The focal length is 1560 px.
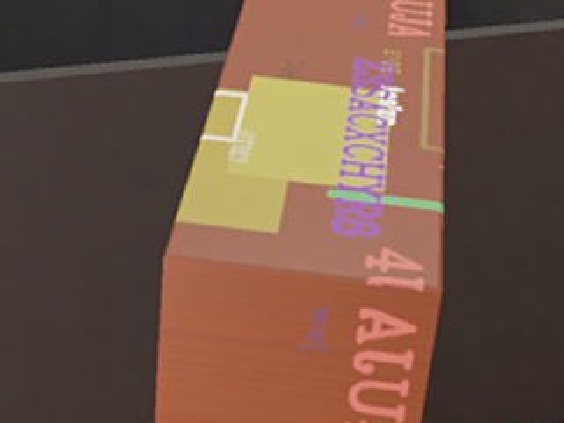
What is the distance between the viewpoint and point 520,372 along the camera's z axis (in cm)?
75.0

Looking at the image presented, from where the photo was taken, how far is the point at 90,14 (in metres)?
0.893

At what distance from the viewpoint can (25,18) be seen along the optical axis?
2.882 feet

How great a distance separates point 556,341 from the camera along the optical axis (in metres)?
0.749

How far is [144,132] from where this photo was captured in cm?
60.0

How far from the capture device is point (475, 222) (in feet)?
2.265

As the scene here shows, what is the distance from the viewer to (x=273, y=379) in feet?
1.119
